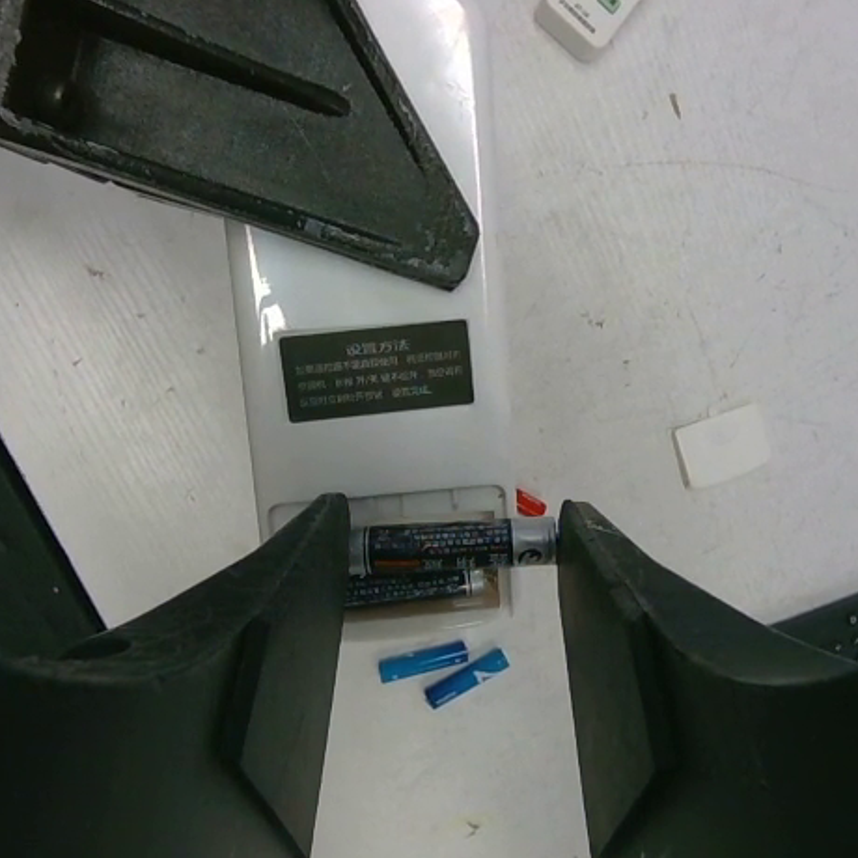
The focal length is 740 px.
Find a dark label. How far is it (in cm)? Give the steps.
Position in the image: (392, 368)
Edges: (284, 380), (468, 362)
Apparent span = √((468 − 284)² + (380 − 362)²) = 185 px
Real span ≈ 3.6 cm
Depth = focal length × real span ÷ apparent span = 740 × 3.6 ÷ 185 = 14.4 cm
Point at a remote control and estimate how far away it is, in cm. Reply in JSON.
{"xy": [584, 10], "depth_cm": 32.5}
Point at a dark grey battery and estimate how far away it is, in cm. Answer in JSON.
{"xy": [429, 547], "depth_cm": 14.5}
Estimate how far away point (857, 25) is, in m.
0.37
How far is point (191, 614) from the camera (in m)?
0.09
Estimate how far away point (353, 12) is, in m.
0.12
